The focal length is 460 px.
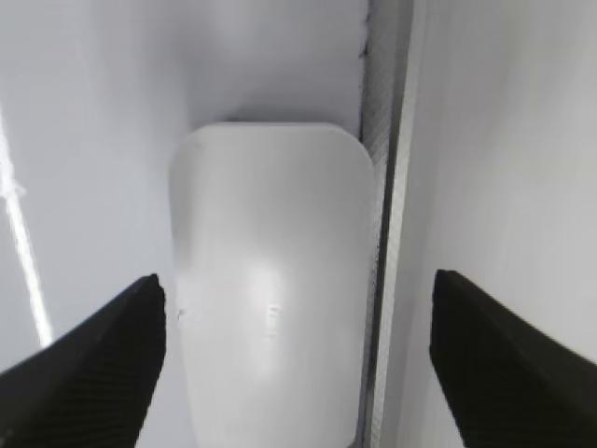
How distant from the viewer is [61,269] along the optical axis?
181 mm

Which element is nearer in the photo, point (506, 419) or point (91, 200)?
point (506, 419)

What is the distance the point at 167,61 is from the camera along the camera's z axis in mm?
148

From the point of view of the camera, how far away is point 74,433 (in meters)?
0.07

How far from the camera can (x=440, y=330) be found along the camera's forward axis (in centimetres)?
11.2

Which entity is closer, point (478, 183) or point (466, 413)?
point (466, 413)

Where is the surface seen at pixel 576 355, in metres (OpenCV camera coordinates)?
(0.048, 0.026, 0.081)

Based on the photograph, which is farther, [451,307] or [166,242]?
[166,242]

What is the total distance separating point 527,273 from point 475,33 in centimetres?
9.4

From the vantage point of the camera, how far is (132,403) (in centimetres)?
10.0

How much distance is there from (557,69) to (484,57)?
0.02 meters

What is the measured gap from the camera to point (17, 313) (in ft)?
0.62

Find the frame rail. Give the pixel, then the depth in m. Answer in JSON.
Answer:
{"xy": [387, 234], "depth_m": 0.172}

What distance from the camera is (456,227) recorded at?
173 mm

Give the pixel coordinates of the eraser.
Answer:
(271,281)

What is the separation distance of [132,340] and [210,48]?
92 mm

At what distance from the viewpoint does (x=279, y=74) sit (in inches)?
5.83

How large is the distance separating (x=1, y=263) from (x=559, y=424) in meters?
0.19

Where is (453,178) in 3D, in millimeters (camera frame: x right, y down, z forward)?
(55, -10, 165)
